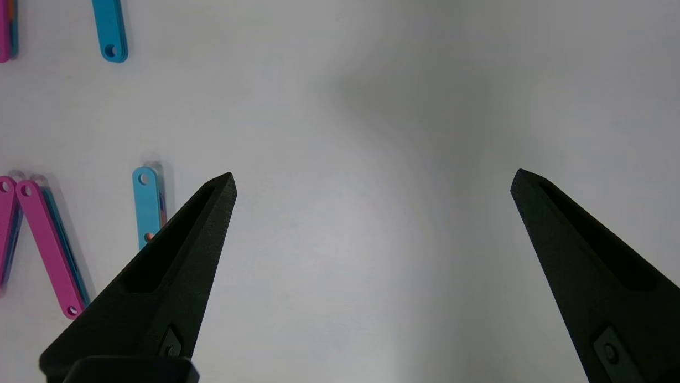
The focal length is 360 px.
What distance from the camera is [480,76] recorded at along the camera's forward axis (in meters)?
0.268

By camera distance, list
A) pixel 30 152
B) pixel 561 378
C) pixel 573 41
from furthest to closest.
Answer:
pixel 30 152
pixel 561 378
pixel 573 41

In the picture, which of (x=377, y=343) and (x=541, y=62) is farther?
(x=377, y=343)

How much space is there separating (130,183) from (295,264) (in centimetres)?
15.7

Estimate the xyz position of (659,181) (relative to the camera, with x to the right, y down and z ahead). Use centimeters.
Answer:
(23.9, -0.7, 26.4)

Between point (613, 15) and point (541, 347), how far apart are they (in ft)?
0.844

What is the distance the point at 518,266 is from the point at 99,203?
358mm

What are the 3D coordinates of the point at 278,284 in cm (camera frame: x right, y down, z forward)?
(-5.3, 8.0, 30.8)

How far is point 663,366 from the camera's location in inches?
2.53

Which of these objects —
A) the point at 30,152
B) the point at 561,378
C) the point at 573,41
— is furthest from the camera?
the point at 30,152

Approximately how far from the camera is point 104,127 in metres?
0.305

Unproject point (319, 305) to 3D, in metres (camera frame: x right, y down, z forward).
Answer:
(-0.017, 0.097, 0.306)

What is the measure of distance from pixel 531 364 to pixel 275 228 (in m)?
0.242

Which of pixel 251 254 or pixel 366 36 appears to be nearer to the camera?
pixel 366 36

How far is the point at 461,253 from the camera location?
28.7 cm

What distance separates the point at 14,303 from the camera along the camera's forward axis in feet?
1.119

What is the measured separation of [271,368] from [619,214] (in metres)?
0.314

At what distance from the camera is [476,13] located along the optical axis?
262 millimetres

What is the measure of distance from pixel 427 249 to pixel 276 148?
147 mm

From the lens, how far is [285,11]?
10.85 inches

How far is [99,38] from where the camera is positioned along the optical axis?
0.931ft

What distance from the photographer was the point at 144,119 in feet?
0.985

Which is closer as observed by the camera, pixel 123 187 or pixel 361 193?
pixel 361 193
